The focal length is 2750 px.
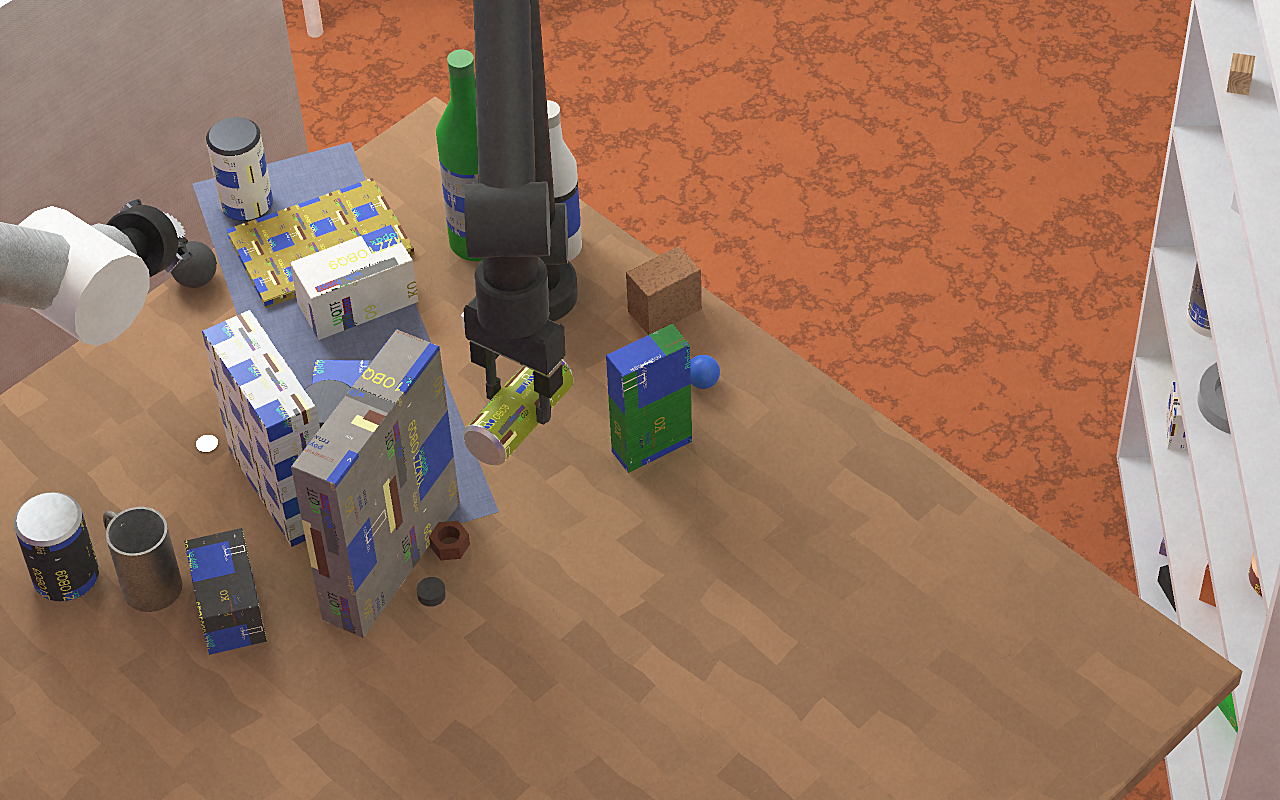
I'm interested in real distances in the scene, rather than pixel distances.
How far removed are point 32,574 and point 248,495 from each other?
26.2 centimetres

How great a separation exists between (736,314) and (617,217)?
1260 mm

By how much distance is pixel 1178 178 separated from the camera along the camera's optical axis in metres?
3.683

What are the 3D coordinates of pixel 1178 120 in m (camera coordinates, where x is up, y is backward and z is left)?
(0.366, -3.600, -0.706)

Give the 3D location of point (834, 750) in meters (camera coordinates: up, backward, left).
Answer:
(-0.368, -2.884, -0.204)

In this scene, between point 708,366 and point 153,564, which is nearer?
point 153,564

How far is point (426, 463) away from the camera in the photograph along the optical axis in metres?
2.981

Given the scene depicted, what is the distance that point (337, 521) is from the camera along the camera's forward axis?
2836mm

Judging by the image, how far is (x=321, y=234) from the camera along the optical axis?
336.7 centimetres

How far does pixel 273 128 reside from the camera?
3.865 metres

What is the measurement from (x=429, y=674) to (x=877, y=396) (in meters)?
1.454

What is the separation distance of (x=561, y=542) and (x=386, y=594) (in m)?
0.207

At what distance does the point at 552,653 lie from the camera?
297.4 centimetres

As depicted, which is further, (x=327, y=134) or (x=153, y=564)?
(x=327, y=134)

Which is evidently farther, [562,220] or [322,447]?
[562,220]

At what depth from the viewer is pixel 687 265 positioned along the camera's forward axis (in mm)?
3236

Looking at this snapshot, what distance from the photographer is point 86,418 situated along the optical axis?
320.6 cm

